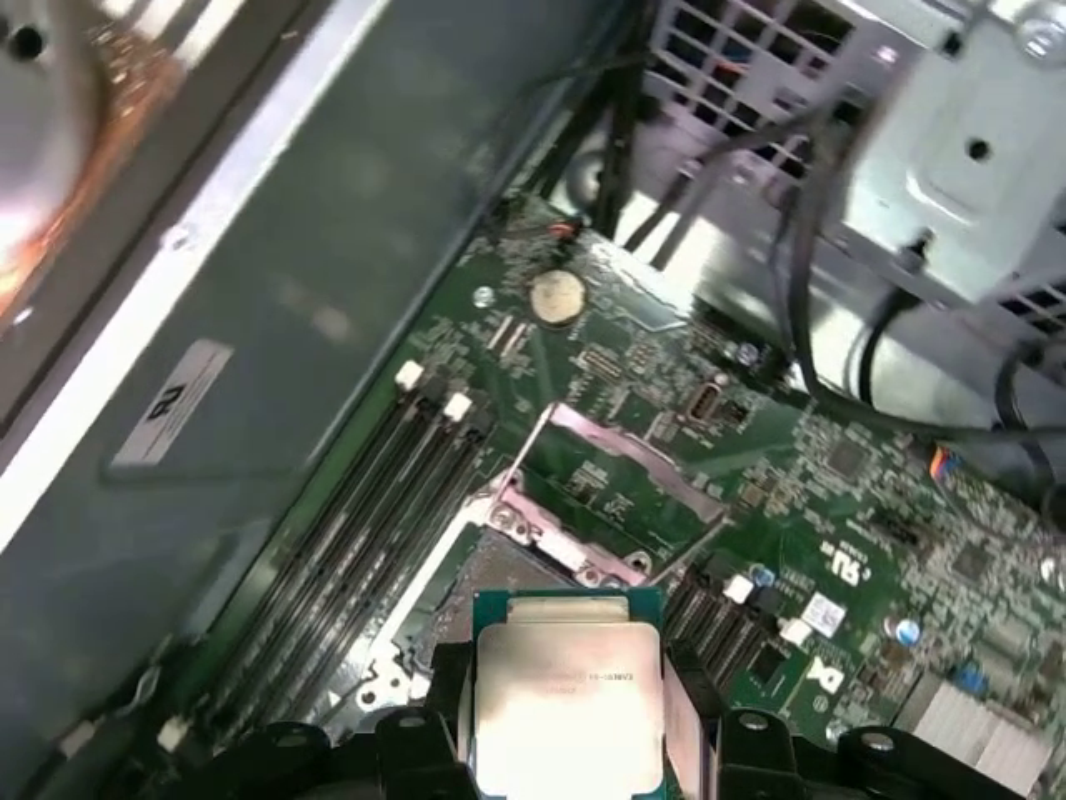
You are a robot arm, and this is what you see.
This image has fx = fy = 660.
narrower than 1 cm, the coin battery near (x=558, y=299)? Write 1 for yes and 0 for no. 0
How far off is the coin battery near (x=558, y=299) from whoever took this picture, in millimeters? approximately 244 mm
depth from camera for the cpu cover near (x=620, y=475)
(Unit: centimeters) approximately 24.4 cm
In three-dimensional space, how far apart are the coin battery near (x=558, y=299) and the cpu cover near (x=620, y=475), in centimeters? approximately 6.9 cm
